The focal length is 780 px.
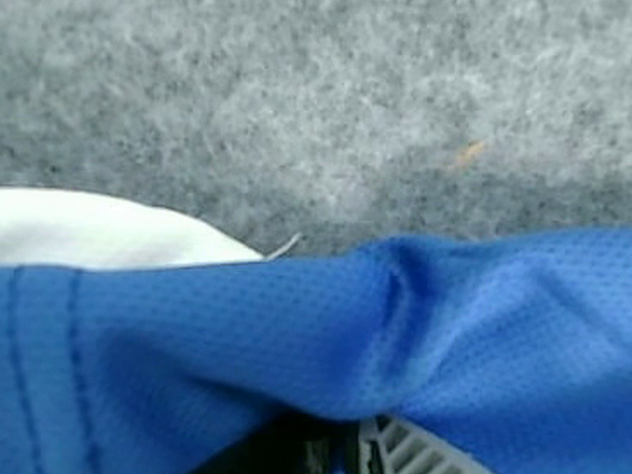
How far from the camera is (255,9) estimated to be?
9.8cm

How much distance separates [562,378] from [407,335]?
0.082 feet

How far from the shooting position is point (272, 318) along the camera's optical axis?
104 mm

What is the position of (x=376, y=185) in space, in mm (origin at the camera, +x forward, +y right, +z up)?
(101, 8, 7)

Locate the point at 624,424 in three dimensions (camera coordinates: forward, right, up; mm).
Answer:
(114, 47, -28)

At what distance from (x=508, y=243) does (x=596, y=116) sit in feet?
0.065

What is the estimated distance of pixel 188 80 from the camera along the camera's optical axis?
100 mm

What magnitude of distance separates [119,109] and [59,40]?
1.0 centimetres

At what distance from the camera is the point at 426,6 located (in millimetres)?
96

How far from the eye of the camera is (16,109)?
103 mm

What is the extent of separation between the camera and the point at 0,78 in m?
0.102

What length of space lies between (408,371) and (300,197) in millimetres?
29

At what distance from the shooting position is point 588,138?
0.319 feet

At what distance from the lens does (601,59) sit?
0.312 ft

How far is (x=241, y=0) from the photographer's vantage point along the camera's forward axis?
0.098m

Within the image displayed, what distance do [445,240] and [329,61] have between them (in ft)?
0.087

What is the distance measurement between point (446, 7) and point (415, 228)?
27 millimetres

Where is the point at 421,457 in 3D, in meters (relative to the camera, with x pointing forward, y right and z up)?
(0.097, 0.013, -0.028)
